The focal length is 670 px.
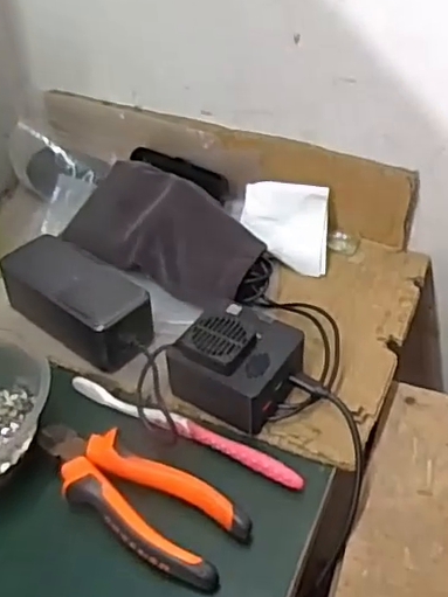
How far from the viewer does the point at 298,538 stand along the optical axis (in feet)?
1.42

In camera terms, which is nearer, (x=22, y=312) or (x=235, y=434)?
(x=235, y=434)

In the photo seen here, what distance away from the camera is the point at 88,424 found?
0.48 m

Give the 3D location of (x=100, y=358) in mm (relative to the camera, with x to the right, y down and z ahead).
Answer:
(-93, 44, 513)

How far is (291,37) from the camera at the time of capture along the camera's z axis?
52.9 centimetres

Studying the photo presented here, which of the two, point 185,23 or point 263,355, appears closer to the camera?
point 263,355

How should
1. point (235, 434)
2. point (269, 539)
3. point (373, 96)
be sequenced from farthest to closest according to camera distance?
1. point (373, 96)
2. point (235, 434)
3. point (269, 539)

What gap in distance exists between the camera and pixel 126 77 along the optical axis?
2.087 feet

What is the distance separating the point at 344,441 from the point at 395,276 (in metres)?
0.18

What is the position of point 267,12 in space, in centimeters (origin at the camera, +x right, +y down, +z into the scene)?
(3.5, -23.5, 52.8)

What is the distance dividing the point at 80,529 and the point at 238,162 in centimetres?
34.4

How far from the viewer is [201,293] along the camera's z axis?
541 mm

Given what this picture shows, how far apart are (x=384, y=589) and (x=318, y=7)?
1.356ft

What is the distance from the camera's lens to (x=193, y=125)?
0.62 metres

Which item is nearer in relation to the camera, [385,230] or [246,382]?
[246,382]

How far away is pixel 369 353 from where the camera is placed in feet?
1.73

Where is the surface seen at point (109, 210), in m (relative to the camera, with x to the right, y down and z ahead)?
(-0.104, -0.081, 0.608)

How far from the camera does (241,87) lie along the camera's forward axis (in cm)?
58.6

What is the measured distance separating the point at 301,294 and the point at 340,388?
104mm

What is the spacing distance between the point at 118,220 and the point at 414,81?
28.3cm

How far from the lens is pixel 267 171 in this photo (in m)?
0.61

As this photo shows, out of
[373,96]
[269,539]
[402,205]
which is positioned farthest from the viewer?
[402,205]

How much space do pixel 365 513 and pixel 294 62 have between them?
35.2 centimetres
